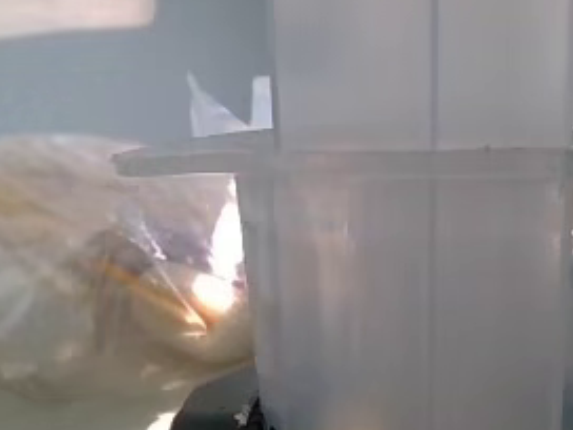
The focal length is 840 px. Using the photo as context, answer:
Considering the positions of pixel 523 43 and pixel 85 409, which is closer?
pixel 523 43

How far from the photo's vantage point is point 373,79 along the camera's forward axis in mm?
75

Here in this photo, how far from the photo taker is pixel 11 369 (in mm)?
429

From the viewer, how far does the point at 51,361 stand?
1.459 feet

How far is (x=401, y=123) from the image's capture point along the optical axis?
75mm

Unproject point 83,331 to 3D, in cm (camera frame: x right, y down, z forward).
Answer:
(-11.2, 6.5, 46.5)

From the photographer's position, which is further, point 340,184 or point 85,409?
point 85,409

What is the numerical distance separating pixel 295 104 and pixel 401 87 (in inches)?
0.41

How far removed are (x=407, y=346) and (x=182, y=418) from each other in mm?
25

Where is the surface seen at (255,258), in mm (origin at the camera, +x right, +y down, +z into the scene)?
(-3, 4, 81)

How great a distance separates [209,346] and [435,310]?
1.373ft

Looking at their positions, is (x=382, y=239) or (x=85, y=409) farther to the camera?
(x=85, y=409)

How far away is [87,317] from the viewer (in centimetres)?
47.0

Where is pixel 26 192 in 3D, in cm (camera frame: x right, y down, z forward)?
(-17.3, -1.3, 57.3)

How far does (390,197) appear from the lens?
0.071 meters

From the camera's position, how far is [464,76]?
74mm

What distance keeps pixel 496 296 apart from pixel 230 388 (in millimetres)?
33

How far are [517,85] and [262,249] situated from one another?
0.091 ft

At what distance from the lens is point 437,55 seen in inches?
2.90

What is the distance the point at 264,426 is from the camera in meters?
0.084
